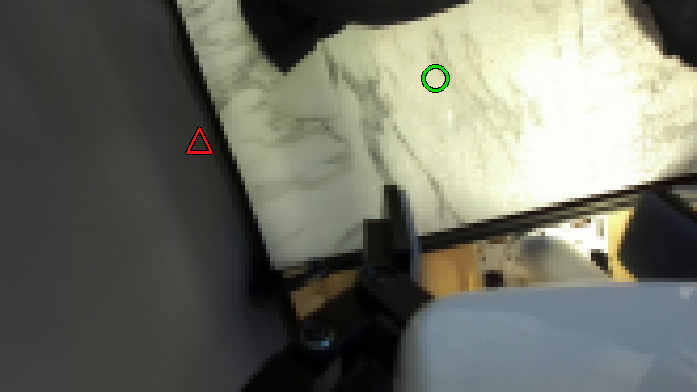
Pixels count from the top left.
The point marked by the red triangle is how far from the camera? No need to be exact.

Depth: 49 cm.

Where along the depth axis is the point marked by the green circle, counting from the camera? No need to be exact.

It's roughly 50 cm from the lens.

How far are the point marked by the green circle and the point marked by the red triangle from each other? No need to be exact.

About 30 cm.

